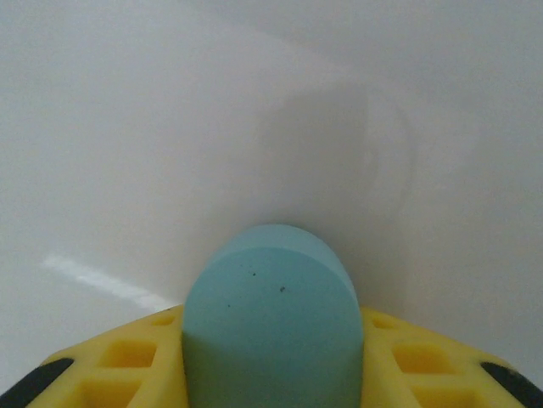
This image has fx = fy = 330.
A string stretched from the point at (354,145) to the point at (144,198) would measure 61 millimetres.
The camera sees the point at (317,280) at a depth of 69 millimetres.
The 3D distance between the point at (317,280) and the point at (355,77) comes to 52 millimetres.
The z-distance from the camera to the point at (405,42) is 81 millimetres.
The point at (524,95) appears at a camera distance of 81 millimetres.
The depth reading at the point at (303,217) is 93 millimetres.
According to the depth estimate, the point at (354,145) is 88 millimetres from the camera.
